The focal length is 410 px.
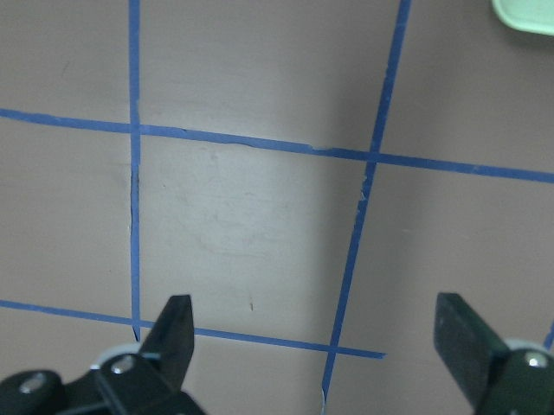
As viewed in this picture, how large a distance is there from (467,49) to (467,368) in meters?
0.325

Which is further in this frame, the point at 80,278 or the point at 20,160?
the point at 80,278

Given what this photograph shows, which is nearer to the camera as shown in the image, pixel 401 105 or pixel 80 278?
pixel 401 105

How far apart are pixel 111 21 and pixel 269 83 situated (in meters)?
0.155

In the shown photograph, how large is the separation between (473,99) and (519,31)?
0.066 metres

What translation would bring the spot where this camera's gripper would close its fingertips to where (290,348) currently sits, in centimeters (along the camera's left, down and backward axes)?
(0.4, 13.1, -32.0)

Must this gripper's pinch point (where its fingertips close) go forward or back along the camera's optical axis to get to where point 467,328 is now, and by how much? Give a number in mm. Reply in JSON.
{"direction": "back", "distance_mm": 41}

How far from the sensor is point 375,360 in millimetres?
478

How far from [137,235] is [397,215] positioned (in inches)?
11.00

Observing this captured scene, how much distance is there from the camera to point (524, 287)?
17.10 inches

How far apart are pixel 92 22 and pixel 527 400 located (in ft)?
1.390

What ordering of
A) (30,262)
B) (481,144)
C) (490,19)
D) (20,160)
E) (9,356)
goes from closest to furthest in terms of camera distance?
(490,19)
(481,144)
(20,160)
(30,262)
(9,356)

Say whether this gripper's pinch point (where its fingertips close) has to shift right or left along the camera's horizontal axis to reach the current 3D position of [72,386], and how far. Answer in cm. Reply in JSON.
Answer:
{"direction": "left", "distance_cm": 6.4}

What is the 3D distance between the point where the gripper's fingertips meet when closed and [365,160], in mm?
263

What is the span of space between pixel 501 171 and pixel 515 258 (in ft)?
0.322

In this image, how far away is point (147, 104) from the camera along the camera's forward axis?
1.293 feet

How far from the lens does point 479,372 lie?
0.111 m

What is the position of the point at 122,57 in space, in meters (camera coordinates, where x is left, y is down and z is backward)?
(0.152, -0.140, -0.381)

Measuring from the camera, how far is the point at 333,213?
1.375 feet

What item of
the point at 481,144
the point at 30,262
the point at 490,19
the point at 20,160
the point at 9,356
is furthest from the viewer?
the point at 9,356

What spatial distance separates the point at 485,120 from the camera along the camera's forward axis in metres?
0.379

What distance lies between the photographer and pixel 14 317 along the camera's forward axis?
492 millimetres

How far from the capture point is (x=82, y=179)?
425 millimetres

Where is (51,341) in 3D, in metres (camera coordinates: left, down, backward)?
(0.289, 0.168, -0.500)

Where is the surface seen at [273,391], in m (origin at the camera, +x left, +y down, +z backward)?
(0.014, 0.231, -0.504)

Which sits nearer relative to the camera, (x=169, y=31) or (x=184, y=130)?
(x=169, y=31)

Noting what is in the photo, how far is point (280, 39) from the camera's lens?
367 millimetres
